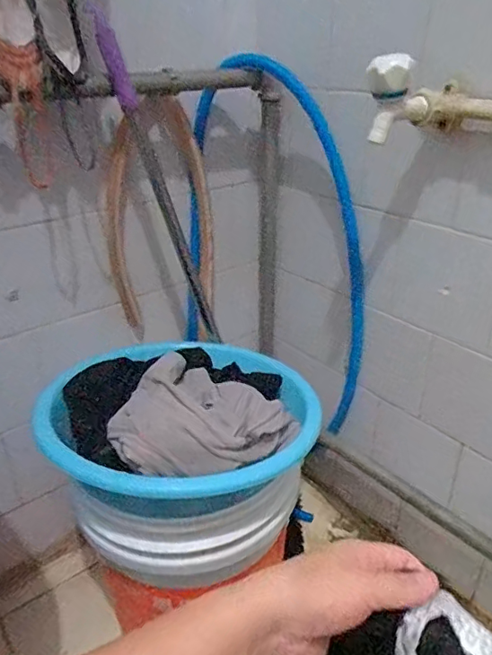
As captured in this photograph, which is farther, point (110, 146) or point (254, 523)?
point (110, 146)

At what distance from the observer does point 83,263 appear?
76.8cm

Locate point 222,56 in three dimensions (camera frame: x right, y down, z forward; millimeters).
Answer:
(-35, -397, 753)

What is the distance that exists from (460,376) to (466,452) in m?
0.115

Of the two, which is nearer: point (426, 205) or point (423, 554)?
point (426, 205)

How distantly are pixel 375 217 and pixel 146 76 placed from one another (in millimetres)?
364

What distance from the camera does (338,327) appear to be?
0.883 meters

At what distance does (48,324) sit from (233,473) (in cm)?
39.9

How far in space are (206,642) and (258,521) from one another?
0.307 meters

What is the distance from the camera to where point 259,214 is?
2.923 ft

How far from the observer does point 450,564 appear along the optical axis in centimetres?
86.5

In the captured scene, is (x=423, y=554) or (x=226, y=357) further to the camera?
(x=423, y=554)

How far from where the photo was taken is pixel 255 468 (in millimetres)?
534

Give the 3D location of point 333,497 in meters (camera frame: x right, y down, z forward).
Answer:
(0.171, 0.332, 1.003)

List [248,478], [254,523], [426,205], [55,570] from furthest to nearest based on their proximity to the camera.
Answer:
[55,570] > [426,205] > [254,523] > [248,478]

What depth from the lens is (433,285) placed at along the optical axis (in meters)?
0.696

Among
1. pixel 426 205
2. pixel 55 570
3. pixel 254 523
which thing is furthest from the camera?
pixel 55 570

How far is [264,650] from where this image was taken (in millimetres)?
299

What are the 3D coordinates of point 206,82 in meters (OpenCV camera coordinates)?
(-0.057, -0.356, 0.746)

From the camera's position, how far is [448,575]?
85.6 cm

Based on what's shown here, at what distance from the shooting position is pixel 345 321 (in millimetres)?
865

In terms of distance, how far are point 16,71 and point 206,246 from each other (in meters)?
0.378

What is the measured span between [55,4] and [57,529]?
79.5cm
